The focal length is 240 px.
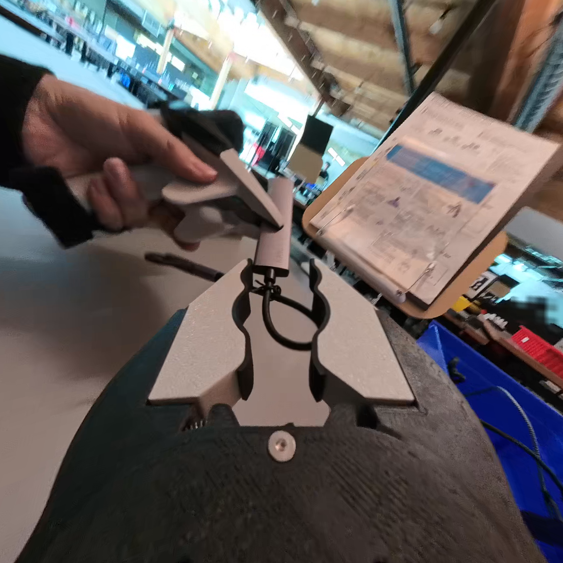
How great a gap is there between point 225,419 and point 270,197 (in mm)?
159

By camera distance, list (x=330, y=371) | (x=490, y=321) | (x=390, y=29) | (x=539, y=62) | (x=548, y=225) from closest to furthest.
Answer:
(x=330, y=371), (x=490, y=321), (x=539, y=62), (x=390, y=29), (x=548, y=225)

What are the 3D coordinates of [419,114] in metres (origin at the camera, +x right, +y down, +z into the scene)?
(0.322, -0.389, 0.552)

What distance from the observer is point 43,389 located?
13.9cm

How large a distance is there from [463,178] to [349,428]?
59.9 centimetres

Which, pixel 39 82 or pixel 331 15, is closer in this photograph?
pixel 39 82

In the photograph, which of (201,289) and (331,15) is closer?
(201,289)

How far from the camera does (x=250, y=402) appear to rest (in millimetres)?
206

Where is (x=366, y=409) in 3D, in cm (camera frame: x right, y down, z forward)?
(2.3, 3.4, 6.3)

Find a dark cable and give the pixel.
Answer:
(182, 264)

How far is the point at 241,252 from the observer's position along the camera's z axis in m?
0.46

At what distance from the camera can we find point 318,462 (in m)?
0.05

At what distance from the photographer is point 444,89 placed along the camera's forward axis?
4.30m

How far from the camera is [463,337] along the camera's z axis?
161.3cm

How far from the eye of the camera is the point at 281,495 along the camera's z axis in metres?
0.04

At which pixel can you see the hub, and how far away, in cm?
(275, 231), 15.9 cm

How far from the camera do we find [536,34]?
2082mm

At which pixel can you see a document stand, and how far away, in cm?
(411, 213), 47.6 cm

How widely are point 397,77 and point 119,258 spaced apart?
6.76 meters

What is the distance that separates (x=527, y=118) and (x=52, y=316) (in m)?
4.27
